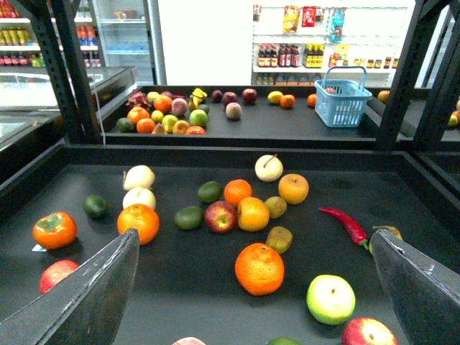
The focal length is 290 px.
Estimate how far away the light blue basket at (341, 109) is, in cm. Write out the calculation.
True size: about 25.7 cm
Edge pixels: (316, 97), (372, 96)
Apparent size = sqrt((372 - 316)^2 + (97 - 96)^2) = 56 px
Depth = focal length * true size / apparent size = 290 * 25.7 / 56 = 133.1 cm
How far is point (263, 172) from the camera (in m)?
0.910
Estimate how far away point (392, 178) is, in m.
0.945
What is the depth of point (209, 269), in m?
0.625
